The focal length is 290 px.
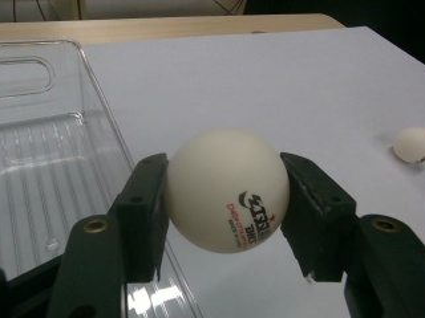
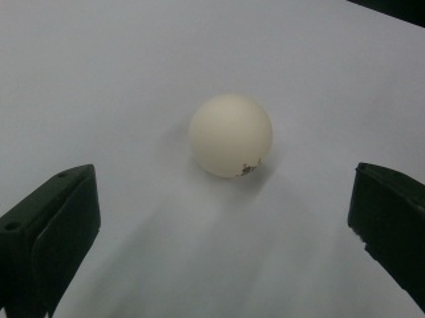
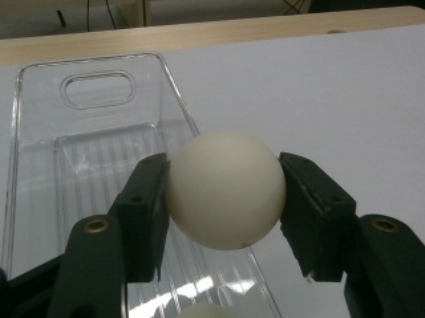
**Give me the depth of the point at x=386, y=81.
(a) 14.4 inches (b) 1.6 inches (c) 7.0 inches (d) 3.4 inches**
a

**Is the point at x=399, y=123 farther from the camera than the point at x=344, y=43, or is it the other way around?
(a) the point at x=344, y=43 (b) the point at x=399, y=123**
a

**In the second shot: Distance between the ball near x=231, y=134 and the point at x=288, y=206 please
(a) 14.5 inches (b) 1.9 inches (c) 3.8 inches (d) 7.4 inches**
b

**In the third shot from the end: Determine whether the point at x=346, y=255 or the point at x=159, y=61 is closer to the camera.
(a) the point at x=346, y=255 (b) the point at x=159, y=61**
a

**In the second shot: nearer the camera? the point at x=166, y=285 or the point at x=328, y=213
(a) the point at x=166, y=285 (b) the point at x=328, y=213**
a

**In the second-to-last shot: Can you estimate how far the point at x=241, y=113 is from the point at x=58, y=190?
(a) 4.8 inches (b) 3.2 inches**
b

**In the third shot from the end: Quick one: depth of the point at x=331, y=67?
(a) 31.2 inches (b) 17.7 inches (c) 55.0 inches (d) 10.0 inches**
b

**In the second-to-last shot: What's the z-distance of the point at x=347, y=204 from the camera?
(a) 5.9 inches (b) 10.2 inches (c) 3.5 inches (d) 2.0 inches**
a

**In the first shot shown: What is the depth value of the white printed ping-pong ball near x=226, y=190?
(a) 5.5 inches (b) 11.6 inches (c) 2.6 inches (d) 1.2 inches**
c

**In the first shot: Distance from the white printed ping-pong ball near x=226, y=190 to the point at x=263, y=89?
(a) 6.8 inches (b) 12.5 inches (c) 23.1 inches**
b

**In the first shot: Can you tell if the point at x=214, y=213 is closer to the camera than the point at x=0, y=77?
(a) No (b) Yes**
b

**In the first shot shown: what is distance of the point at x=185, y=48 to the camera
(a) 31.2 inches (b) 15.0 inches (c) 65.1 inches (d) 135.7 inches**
b

